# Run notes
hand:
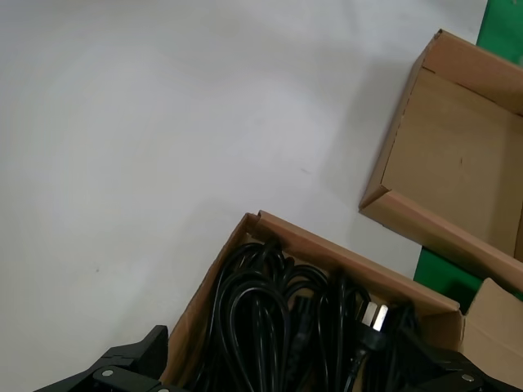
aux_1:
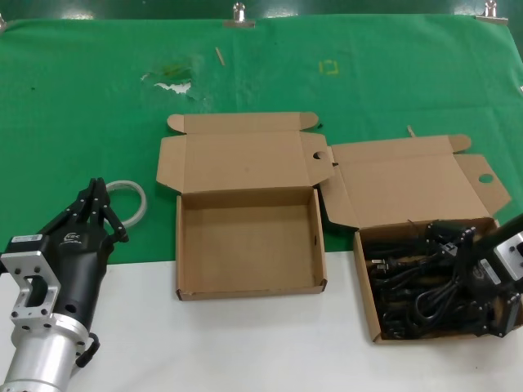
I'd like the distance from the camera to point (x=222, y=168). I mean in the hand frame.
~0.32 metres

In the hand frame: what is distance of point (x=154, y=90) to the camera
~0.35 metres

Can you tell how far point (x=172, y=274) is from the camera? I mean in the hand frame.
~0.28 metres

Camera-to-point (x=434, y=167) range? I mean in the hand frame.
~0.36 metres

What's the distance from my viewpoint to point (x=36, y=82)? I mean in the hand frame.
~0.33 metres

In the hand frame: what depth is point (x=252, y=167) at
~0.33 metres

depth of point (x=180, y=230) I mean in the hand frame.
~0.29 metres

